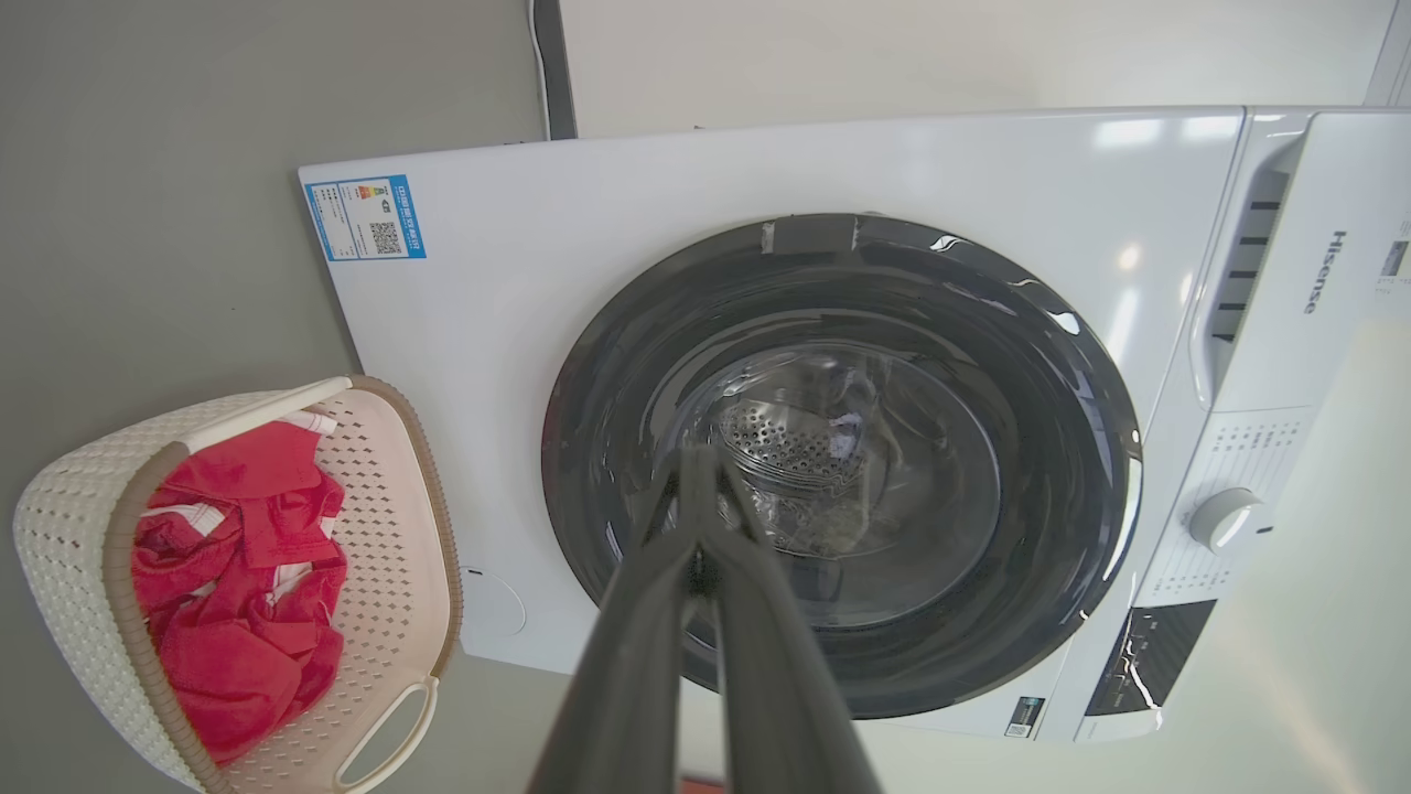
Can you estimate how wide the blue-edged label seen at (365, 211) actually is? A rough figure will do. 62 mm
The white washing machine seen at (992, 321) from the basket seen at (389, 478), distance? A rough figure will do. 490 mm
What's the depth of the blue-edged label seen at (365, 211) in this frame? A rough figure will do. 434 mm
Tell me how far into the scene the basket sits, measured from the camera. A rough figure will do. 451 mm
